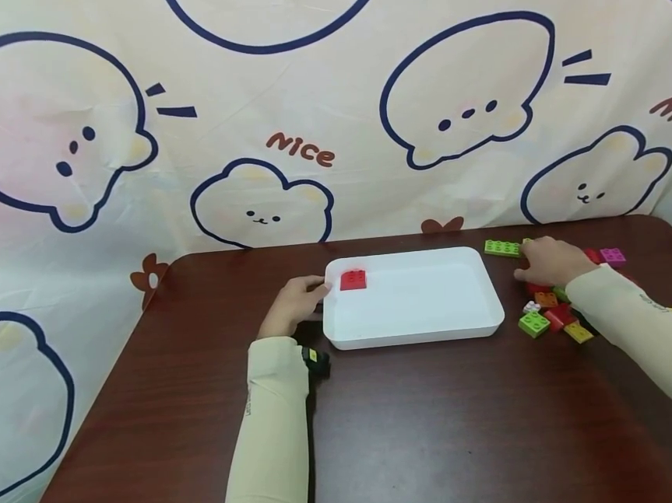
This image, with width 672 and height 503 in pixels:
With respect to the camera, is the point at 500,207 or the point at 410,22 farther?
the point at 500,207

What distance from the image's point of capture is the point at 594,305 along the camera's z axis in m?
0.416

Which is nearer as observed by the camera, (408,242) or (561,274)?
(561,274)

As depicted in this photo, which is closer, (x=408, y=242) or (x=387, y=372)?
(x=387, y=372)

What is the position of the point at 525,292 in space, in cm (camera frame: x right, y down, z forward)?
(31.2, 7.7, 58.7)

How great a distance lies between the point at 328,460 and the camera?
0.455 m

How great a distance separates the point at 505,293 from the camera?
1.967 feet

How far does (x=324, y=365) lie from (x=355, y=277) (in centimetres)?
17.8

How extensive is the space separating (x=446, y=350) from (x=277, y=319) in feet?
0.811

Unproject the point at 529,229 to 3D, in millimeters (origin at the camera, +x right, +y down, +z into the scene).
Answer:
(396, -51, 721)

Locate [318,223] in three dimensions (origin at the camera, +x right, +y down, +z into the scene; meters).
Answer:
(-0.032, -0.059, 0.716)

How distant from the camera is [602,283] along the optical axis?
1.387 feet

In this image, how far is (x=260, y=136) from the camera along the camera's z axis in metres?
0.574

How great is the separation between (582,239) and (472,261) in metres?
0.265

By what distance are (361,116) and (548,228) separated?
1.538 ft

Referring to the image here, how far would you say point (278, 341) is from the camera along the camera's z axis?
47.6 centimetres

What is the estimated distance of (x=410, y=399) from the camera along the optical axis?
0.486 m

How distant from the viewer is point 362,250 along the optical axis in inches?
28.63

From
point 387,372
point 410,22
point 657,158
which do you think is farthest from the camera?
point 657,158

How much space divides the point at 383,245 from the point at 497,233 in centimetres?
23.5

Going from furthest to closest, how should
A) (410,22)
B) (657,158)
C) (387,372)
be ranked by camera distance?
(657,158) → (387,372) → (410,22)

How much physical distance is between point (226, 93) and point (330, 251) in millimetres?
347

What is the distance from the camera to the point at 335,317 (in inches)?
23.90
